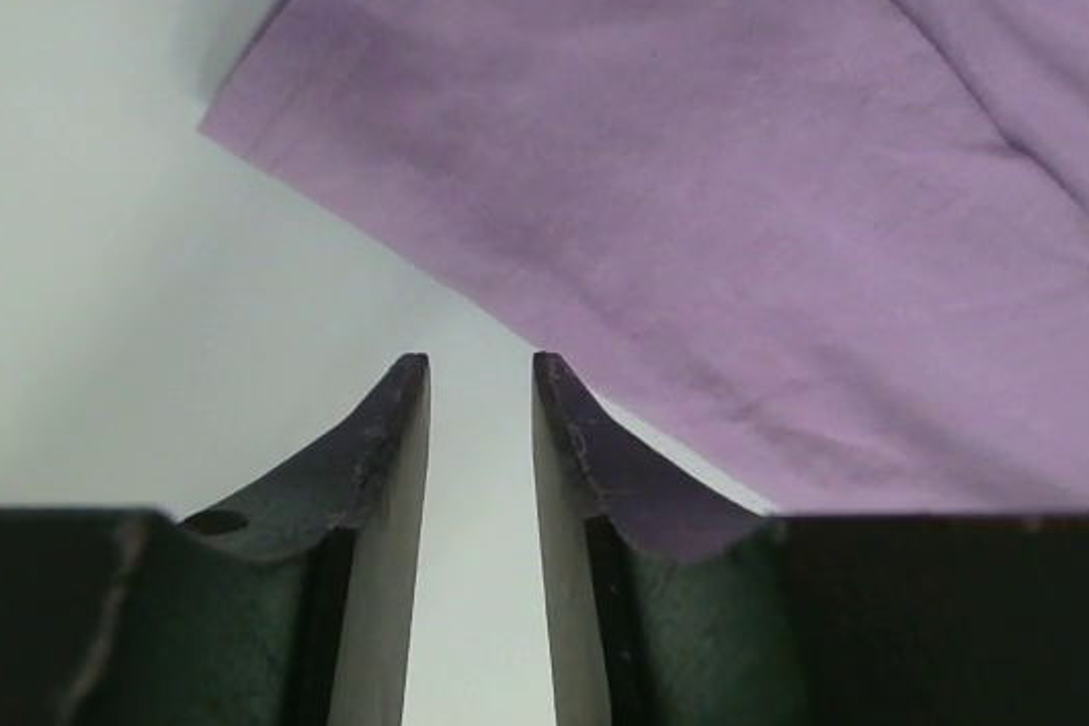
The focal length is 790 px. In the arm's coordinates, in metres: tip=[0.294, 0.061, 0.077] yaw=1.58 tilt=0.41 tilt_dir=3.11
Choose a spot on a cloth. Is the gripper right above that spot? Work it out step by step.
Cloth: at (595, 74)
Spot straight below the gripper: (464, 243)
Gap right in the image ≈ 0.032 m
Gap up in the image ≈ 0.045 m
Image right, in the arm's axes = (cos(yaw), sin(yaw)) = (cos(1.58), sin(1.58)) = (-0.009, 1.000)
Image up, in the arm's axes = (-sin(yaw), cos(yaw)) = (-1.000, -0.009)
Move = gap right × image right + gap up × image up = 0.032 × (-0.009, 1.000) + 0.045 × (-1.000, -0.009) = (-0.045, 0.032) m
Target = tip + move = (0.294, 0.061) + (-0.045, 0.032) = (0.249, 0.093) m
Length of the move = √((-0.045)² + 0.032²) = 0.055 m
Lined up (within 0.02 m)? 0.055 ≥ 0.02, so no
